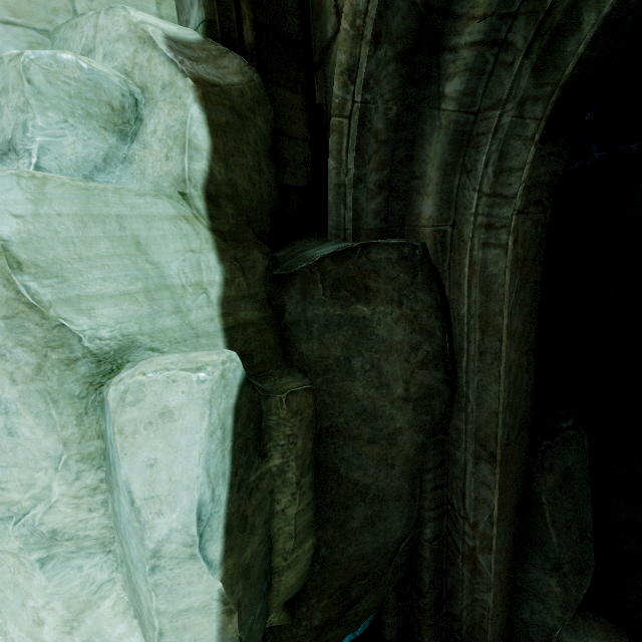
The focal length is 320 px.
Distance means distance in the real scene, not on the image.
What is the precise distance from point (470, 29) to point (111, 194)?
189cm

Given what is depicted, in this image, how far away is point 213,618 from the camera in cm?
154

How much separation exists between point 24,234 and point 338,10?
2.27 metres

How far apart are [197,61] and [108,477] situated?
93.0 inches

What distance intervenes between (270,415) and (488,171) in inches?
73.5

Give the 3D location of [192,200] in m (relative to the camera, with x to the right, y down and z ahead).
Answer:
(-0.68, -0.64, 1.71)

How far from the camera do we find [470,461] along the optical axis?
2359 mm

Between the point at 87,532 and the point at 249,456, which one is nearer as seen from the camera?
the point at 249,456

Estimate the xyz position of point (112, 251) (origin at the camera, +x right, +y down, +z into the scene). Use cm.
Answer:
(-94, -32, 146)

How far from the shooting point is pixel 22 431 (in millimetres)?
1484

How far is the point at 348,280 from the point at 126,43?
1809 millimetres

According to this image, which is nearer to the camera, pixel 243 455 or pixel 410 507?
pixel 243 455

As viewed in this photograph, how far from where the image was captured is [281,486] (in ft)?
6.13

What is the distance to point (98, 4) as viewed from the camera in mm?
1996

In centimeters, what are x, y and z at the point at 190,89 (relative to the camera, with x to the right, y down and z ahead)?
(-71, -126, 175)

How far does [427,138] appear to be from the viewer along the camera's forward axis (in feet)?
6.33

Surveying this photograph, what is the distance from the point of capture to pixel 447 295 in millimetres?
2242

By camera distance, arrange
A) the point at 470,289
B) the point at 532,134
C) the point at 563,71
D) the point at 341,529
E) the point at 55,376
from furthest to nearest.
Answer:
the point at 341,529 > the point at 470,289 > the point at 532,134 > the point at 563,71 > the point at 55,376

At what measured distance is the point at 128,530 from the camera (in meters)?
1.39

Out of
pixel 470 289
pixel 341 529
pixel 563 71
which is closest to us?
pixel 563 71

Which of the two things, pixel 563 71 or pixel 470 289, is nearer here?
pixel 563 71

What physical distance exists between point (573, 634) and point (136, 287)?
5.05 m

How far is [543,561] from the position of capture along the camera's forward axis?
2.45m
